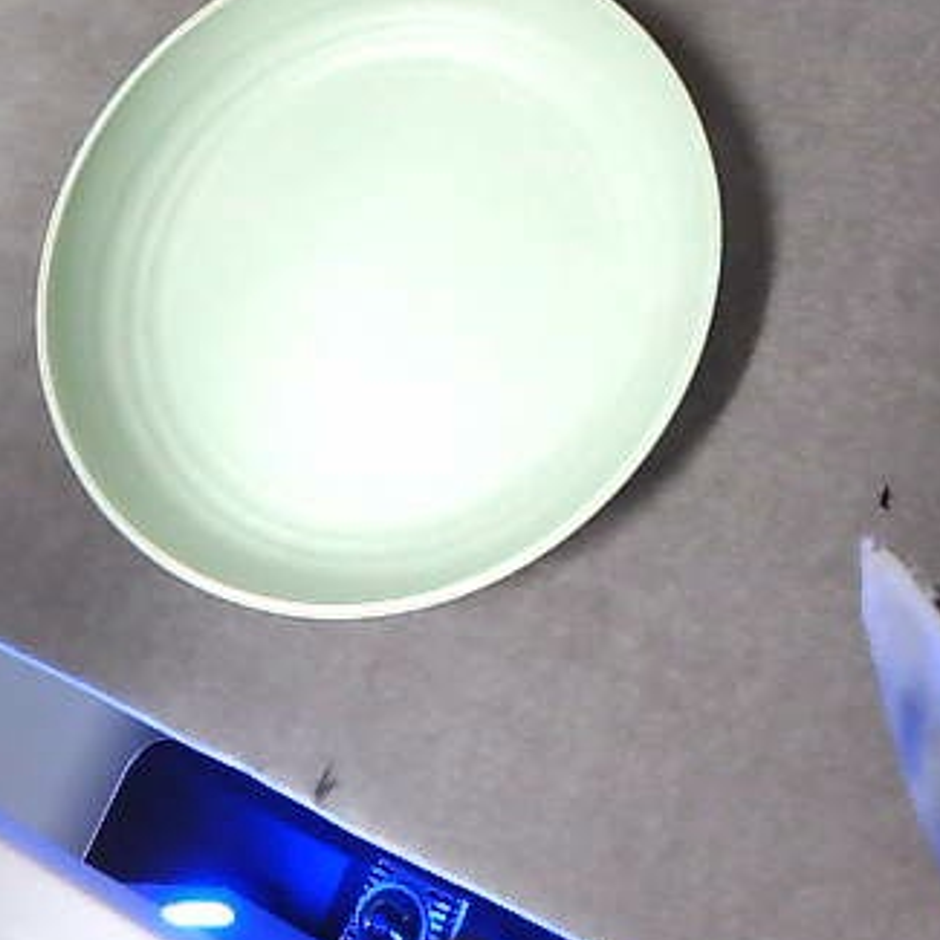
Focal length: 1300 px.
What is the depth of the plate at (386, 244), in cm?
35.6
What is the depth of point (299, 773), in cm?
34.9
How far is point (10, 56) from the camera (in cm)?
44.4
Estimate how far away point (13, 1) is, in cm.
45.0
